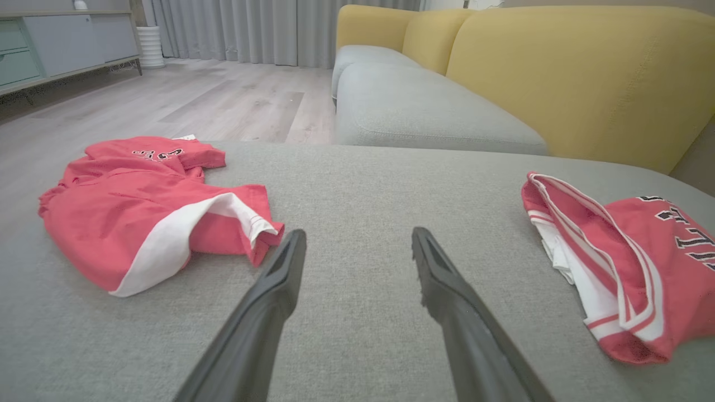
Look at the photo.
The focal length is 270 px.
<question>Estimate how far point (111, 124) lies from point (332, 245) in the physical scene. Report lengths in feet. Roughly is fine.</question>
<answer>6</answer>
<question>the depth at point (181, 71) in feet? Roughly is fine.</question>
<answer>9</answer>
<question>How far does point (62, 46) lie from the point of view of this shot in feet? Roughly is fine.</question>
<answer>5</answer>
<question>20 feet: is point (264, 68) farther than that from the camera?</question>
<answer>nope</answer>
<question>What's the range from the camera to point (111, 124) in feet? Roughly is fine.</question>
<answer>5</answer>
